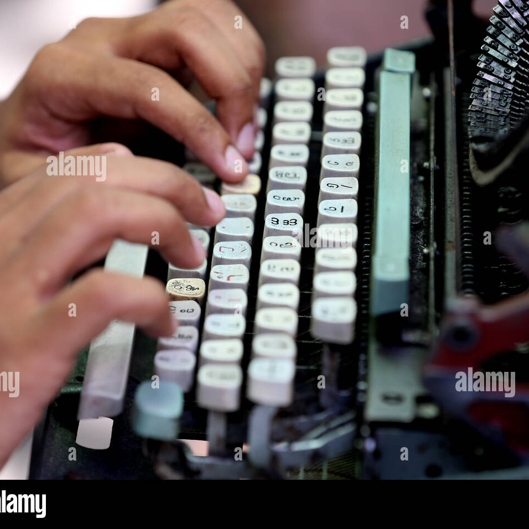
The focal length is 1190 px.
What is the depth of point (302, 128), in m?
0.654
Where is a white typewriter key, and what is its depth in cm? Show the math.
Position in the image: (219, 387)
Endpoints: (216, 411), (223, 363)
Span in pixels = sqrt((223 - 216)^2 + (411 - 363)^2) = 49 px
True span ≈ 2.0 cm
Depth = focal length * true span / span in pixels = 1190 * 2.0 / 49 = 48.6 cm
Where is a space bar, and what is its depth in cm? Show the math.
Position in the image: (112, 345)
Endpoints: (96, 416), (130, 242)
Span in pixels = sqrt((130 - 96)^2 + (416 - 242)^2) = 177 px
True span ≈ 7.9 cm
Depth = focal length * true span / span in pixels = 1190 * 7.9 / 177 = 53.1 cm
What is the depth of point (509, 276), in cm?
54.0
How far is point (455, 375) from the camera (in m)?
0.461
